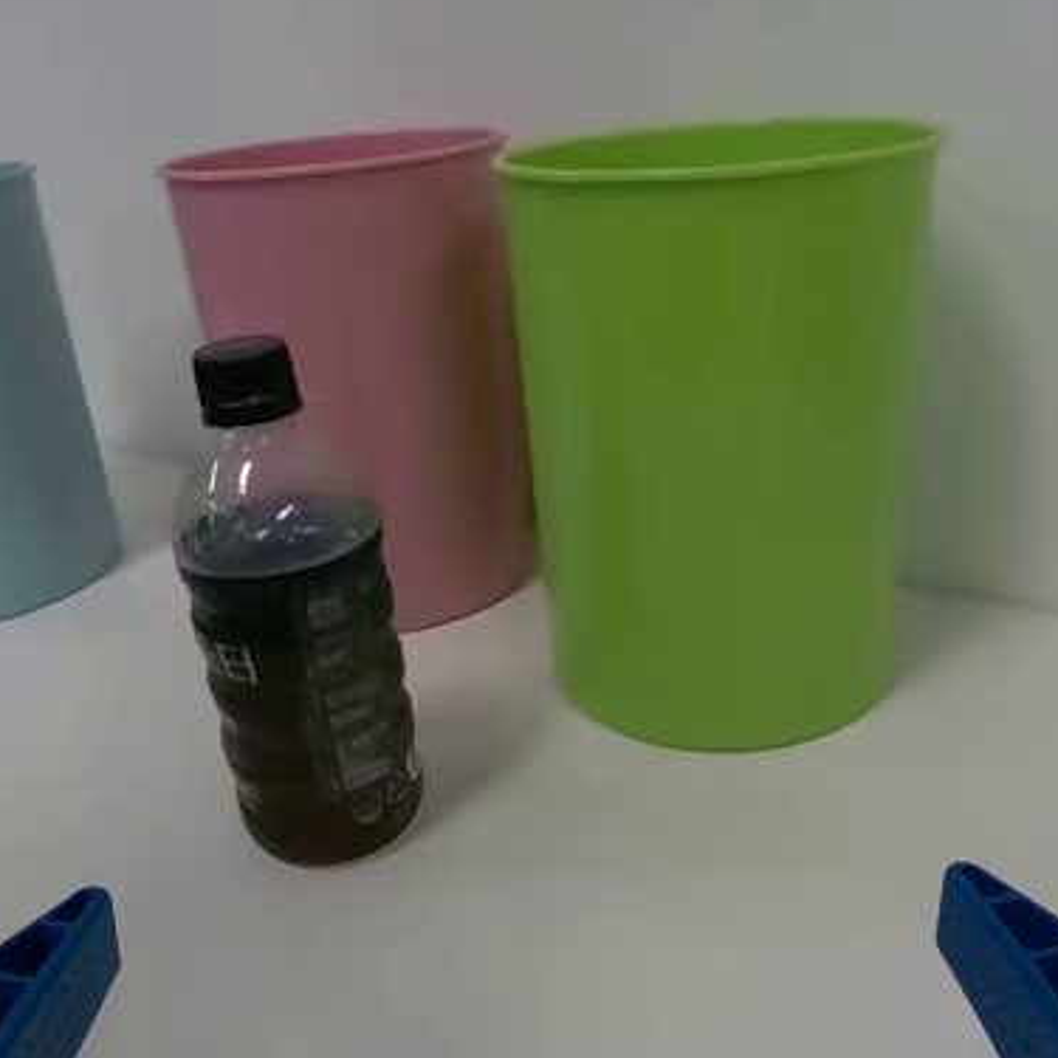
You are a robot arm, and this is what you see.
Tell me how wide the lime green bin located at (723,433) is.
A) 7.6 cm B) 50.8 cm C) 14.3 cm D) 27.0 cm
C) 14.3 cm
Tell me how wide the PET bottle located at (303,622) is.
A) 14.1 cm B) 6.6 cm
B) 6.6 cm
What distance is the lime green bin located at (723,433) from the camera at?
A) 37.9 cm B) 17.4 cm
A) 37.9 cm
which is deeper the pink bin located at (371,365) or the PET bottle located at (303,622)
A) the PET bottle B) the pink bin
B) the pink bin
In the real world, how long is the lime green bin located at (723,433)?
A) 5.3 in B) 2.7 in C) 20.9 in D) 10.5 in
D) 10.5 in
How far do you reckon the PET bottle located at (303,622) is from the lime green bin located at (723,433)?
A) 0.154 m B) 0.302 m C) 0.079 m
A) 0.154 m
